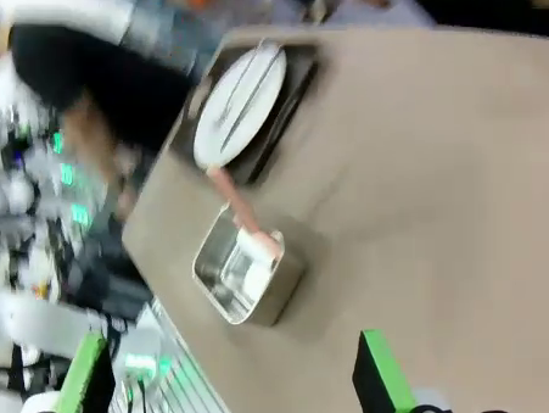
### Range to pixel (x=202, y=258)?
Approximately 67.6 centimeters.

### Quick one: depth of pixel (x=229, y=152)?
Roughly 80.9 centimeters from the viewpoint.

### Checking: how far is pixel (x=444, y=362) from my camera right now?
Roughly 38.1 centimeters.

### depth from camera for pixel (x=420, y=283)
Around 43.7 centimeters.

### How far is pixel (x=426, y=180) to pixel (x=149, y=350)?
Looks like 78.2 centimeters.

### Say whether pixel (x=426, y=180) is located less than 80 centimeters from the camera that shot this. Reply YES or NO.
YES

